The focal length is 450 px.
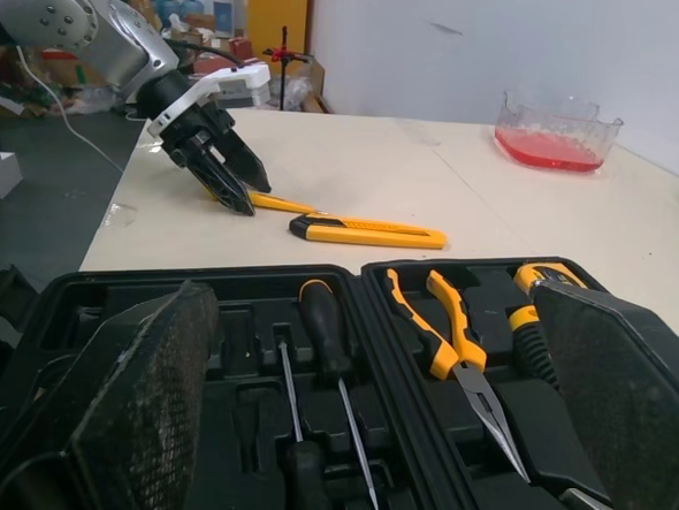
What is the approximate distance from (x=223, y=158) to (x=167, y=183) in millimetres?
69

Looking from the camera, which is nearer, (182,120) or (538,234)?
(182,120)

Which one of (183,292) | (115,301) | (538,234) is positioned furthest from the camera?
(538,234)

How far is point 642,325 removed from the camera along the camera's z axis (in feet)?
0.220

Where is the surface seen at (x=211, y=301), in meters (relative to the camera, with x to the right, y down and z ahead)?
(-0.028, 0.010, 0.099)

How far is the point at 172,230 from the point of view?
390 mm

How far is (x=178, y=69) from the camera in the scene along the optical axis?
0.411m

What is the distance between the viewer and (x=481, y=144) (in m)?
0.698

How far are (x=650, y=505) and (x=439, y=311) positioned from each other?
24.4cm

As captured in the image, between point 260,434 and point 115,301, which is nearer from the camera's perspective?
point 260,434

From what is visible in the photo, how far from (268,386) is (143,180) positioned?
11.74 inches

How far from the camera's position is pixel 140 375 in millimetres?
63

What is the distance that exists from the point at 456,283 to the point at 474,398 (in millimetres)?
119

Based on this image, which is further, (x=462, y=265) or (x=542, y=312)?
(x=462, y=265)

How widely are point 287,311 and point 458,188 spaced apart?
33.0 cm

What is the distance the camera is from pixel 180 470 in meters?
0.074

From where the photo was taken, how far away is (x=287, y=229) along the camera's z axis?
16.39 inches

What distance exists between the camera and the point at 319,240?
406mm

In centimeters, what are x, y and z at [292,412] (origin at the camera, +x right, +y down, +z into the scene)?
(-2.3, 8.0, 23.1)

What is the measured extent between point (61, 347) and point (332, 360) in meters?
0.152

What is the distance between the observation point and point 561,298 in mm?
85

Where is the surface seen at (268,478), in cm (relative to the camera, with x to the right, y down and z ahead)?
(-3.1, 9.8, 19.9)

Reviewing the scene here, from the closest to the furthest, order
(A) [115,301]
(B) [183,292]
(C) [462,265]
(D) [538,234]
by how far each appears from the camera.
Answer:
1. (B) [183,292]
2. (A) [115,301]
3. (C) [462,265]
4. (D) [538,234]
